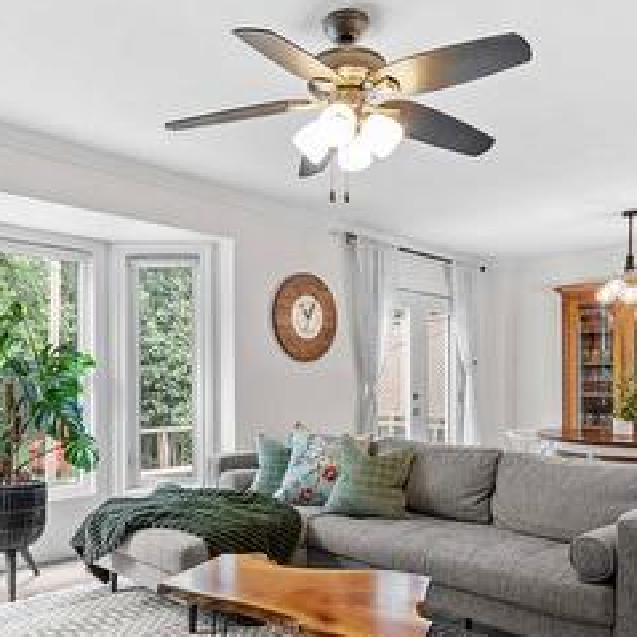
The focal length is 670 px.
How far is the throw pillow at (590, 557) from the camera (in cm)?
247.7
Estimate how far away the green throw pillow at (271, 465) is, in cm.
410.2
